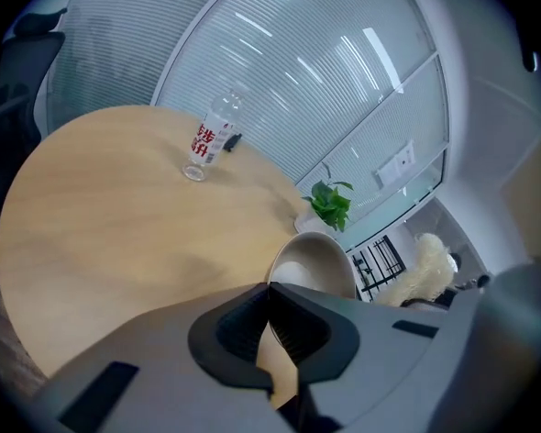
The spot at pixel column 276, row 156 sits 87 cm from the camera.
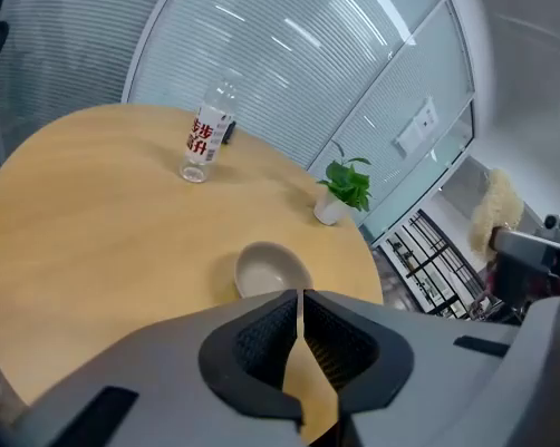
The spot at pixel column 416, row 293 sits 201 cm from the camera.
